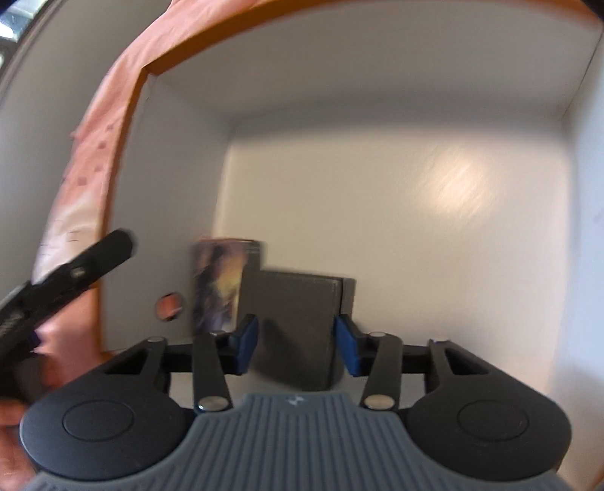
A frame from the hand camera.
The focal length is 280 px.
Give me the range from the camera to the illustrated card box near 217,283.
approx. 21.6 cm
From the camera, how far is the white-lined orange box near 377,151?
approx. 18.5 cm
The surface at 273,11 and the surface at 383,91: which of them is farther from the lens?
the surface at 383,91
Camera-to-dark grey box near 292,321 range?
approx. 15.5 cm
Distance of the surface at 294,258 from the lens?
approx. 20.9 cm
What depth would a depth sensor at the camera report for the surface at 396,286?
approx. 17.3 cm
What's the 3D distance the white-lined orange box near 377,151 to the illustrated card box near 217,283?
approx. 15.6 cm
